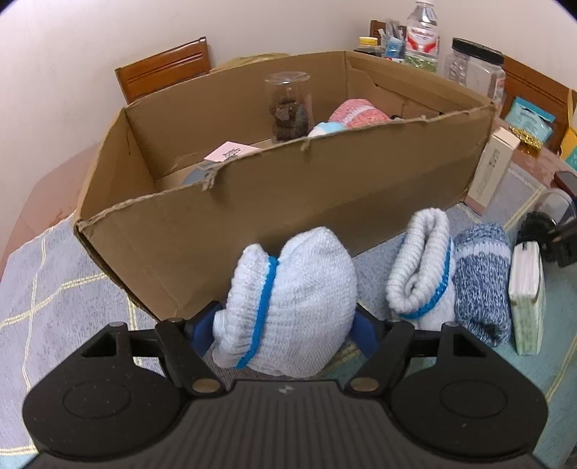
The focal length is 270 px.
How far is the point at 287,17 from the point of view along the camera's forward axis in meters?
0.919

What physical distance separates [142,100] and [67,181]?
1.004ft

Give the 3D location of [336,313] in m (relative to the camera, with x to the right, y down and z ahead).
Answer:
(0.023, 0.032, 0.119)

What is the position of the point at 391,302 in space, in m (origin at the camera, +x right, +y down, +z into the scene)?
(0.051, 0.029, 0.121)

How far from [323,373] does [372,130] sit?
0.133 m

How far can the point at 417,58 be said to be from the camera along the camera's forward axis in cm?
34.8

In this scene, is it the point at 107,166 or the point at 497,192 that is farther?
the point at 497,192

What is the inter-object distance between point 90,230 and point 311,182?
0.331 feet

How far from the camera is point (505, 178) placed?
9.57 inches

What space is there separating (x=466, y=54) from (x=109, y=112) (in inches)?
46.88

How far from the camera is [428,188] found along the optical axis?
0.171 meters

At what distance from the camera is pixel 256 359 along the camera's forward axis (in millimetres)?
117

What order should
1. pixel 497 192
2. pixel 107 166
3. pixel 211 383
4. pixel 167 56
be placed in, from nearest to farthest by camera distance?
pixel 211 383 < pixel 107 166 < pixel 497 192 < pixel 167 56

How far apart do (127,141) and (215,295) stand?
181 mm

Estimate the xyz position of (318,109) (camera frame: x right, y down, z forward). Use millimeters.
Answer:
(44, -179, 329)

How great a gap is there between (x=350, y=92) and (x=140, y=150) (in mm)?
280

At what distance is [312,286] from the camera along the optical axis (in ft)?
0.384

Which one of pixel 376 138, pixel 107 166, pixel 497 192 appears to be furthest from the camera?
pixel 497 192

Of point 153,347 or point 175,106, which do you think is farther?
point 175,106

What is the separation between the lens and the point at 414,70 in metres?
0.208

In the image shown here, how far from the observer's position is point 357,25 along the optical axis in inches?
41.40

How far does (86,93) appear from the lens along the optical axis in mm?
733
